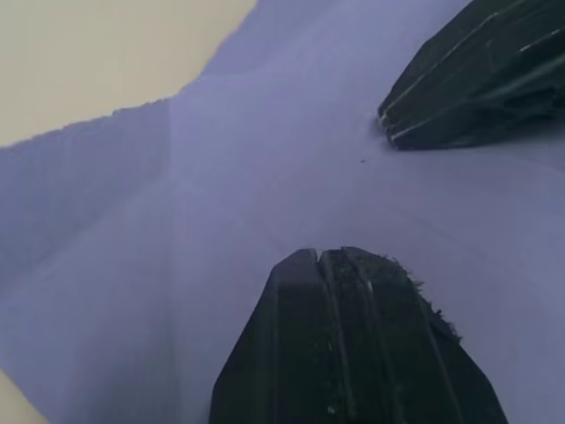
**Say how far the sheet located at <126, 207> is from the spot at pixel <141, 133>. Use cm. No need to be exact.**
2

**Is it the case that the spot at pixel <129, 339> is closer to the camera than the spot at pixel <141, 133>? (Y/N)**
Y

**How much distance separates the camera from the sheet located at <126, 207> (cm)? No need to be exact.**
10

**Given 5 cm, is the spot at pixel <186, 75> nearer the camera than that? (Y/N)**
N

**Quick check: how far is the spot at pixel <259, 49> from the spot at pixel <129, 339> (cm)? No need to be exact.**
8

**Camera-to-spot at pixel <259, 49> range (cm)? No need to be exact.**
13

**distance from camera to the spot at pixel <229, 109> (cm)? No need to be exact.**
12

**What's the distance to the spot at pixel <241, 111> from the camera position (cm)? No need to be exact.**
12

